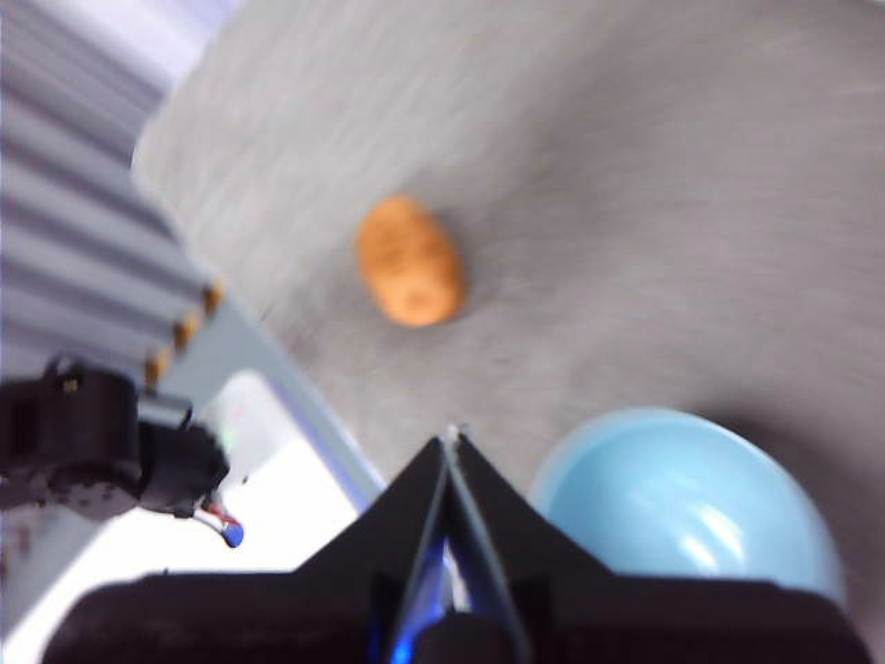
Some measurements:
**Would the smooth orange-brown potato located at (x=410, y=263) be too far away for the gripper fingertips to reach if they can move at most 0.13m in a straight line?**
yes

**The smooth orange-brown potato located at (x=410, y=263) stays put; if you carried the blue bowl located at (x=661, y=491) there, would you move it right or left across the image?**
left

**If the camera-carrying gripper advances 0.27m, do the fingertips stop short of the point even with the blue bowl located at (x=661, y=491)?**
no

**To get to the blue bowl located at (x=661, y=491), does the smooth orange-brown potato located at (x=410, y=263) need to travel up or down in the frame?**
down

